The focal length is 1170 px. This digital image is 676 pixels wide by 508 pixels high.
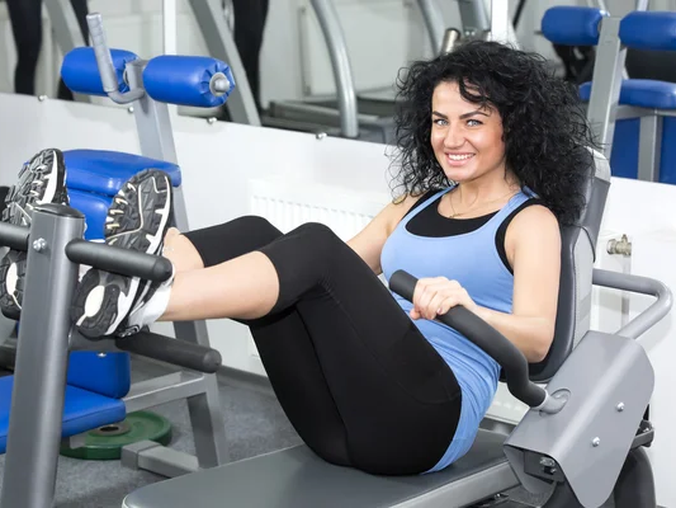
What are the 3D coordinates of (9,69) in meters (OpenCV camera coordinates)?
(-1.32, -0.74, 4.68)

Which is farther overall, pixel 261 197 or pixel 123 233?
pixel 261 197

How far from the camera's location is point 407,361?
6.48 feet

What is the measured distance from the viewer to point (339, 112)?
11.8ft

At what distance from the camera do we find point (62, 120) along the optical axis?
4.17 metres

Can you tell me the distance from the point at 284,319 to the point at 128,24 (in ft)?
8.05

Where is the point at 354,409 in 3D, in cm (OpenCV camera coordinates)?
(3, 27, 201)

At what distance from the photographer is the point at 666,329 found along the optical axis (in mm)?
2669

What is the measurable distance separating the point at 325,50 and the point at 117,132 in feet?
2.69

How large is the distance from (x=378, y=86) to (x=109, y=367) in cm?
140

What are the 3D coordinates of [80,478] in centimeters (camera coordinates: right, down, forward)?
(-67, 58, 302)

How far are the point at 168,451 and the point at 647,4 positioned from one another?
1650 millimetres

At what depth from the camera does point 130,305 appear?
1716 millimetres

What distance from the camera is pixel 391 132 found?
3.46 metres

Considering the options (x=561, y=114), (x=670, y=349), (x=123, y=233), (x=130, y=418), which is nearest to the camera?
(x=123, y=233)

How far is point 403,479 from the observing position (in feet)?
6.59

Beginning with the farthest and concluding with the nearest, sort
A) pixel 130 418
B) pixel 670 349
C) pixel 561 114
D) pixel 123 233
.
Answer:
pixel 130 418, pixel 670 349, pixel 561 114, pixel 123 233

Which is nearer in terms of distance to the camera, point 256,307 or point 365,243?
point 256,307

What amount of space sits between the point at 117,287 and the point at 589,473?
2.69ft

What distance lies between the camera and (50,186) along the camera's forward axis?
1.94 meters

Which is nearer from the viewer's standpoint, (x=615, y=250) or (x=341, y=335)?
(x=341, y=335)

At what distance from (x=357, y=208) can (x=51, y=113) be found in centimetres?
154

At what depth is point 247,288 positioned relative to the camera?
180 centimetres
